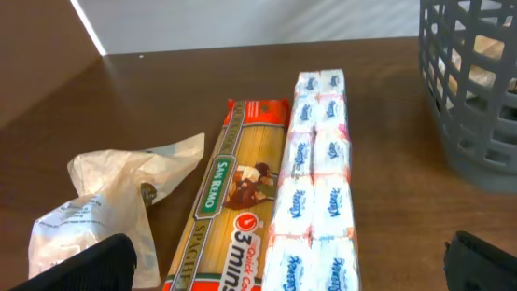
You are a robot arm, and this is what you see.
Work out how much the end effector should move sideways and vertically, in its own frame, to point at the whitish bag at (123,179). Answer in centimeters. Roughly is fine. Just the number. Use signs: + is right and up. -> (-16, -8)
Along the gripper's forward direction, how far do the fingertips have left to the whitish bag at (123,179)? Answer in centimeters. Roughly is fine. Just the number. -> 16
